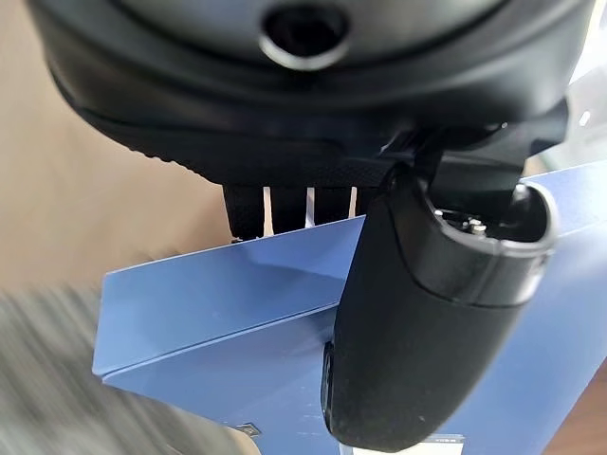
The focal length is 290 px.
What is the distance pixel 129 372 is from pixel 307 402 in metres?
0.08

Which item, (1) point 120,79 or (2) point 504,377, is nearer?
(1) point 120,79

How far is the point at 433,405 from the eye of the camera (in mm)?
76

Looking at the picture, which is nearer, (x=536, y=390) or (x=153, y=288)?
(x=153, y=288)

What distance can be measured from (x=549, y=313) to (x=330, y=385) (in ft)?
0.36

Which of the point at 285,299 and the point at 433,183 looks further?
the point at 285,299

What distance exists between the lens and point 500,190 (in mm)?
59

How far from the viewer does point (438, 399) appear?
75mm

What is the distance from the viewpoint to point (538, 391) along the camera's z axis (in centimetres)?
18.2

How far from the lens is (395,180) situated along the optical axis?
0.06m

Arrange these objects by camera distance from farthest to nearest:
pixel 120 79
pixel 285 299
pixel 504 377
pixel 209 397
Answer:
1. pixel 504 377
2. pixel 209 397
3. pixel 285 299
4. pixel 120 79

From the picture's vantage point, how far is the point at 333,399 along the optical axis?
0.307ft

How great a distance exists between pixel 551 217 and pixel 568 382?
0.621 feet

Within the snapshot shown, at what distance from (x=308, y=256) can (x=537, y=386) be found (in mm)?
177

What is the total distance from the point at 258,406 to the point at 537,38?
0.15m

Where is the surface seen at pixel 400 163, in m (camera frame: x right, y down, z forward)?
(0.018, -0.016, 0.063)

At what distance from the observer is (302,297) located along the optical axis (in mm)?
100

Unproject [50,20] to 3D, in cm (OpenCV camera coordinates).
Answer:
(-3.8, -3.1, 4.0)

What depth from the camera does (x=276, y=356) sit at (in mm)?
107

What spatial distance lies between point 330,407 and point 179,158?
3.47 inches

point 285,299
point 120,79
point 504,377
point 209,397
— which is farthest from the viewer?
point 504,377

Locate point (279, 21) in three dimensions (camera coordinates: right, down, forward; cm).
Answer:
(-0.5, -3.0, 4.0)

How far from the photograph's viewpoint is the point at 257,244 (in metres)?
0.11
